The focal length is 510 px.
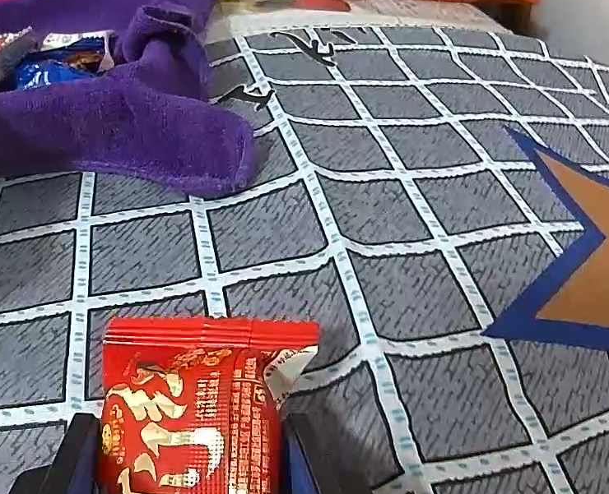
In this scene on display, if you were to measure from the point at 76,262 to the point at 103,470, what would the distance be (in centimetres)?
8.6

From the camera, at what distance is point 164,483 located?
0.090m

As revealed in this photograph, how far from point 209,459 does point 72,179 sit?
0.142 meters

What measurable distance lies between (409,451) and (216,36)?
261 millimetres

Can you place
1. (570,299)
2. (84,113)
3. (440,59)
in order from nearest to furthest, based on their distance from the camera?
(570,299) < (84,113) < (440,59)

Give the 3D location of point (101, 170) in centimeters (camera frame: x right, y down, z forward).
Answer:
(-8.1, -3.3, 19.3)

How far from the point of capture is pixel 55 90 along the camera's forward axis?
0.169 m

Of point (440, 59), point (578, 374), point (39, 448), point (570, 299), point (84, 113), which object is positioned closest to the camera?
point (39, 448)

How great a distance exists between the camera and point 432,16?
371 mm

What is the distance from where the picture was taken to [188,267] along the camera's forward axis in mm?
158

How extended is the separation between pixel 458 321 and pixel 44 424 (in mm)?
120

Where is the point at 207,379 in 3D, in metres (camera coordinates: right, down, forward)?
(-0.020, 0.028, 0.103)

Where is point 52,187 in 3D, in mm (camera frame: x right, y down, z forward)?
(-100, -26, 185)

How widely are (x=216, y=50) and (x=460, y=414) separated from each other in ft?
0.755

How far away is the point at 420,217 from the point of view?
17.8 cm

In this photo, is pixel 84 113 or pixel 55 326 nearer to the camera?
pixel 55 326

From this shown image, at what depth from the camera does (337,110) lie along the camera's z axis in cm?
22.5

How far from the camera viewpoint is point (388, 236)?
0.168m

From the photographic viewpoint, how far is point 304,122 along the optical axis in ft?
0.700

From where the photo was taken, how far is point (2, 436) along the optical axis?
111mm

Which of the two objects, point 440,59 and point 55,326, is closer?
point 55,326

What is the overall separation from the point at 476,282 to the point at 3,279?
6.17 inches

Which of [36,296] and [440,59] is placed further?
[440,59]
